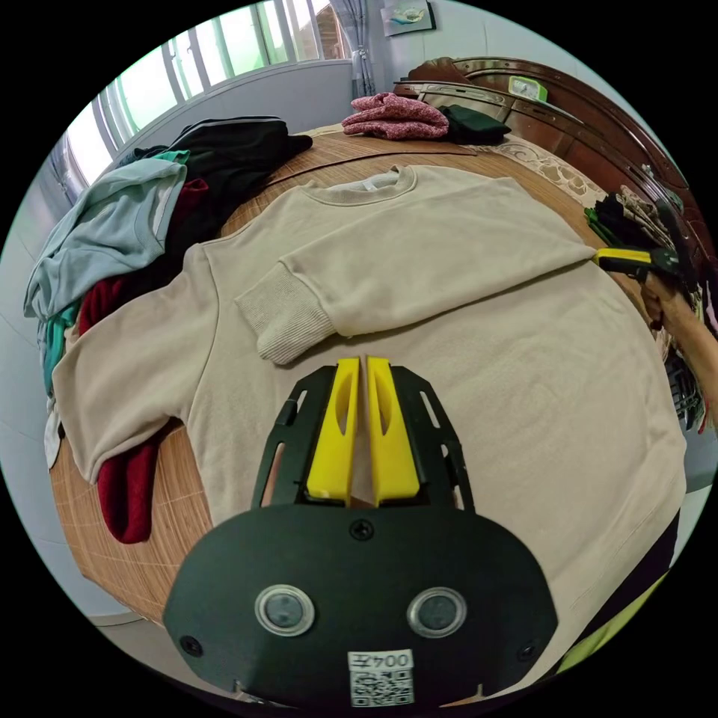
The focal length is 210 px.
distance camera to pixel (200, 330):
215 millimeters.
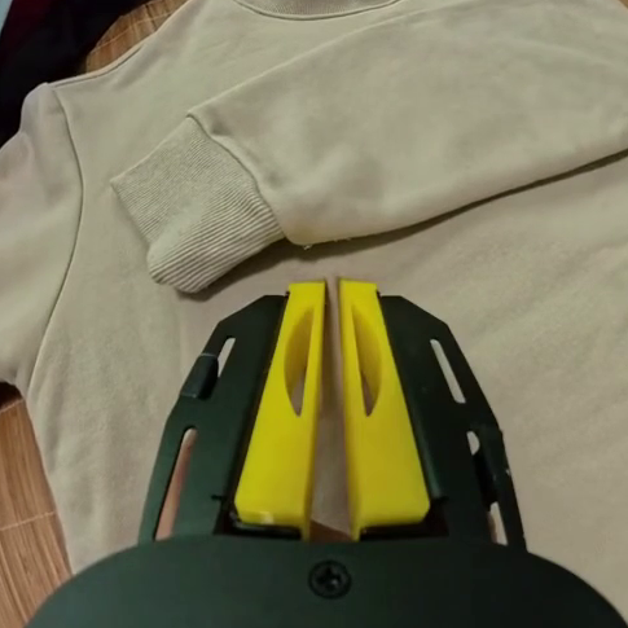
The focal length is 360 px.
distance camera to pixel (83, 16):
343 millimeters.
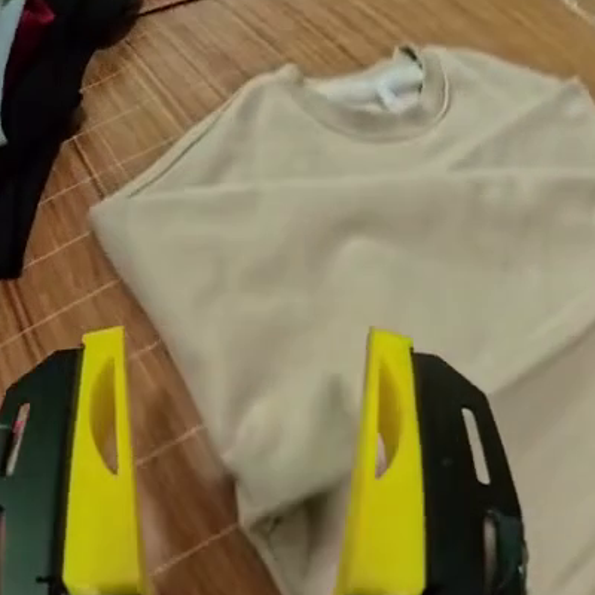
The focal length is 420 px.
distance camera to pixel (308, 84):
494 millimeters.
